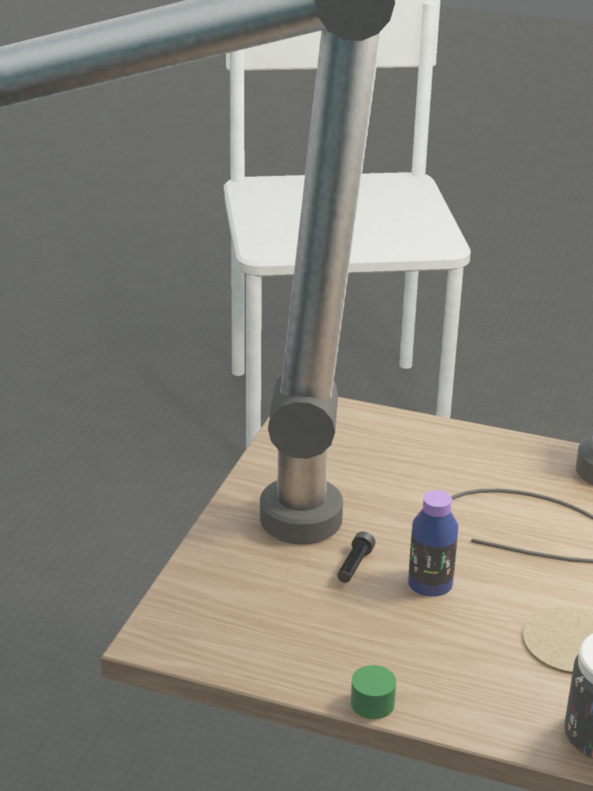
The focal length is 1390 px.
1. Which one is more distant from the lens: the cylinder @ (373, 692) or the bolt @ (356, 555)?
bolt
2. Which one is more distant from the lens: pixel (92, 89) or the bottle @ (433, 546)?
pixel (92, 89)
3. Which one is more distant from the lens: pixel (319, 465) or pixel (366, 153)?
pixel (366, 153)
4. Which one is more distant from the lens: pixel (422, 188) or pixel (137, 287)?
pixel (137, 287)
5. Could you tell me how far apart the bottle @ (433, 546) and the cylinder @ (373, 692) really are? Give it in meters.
0.20
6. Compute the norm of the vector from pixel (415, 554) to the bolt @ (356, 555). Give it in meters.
0.08
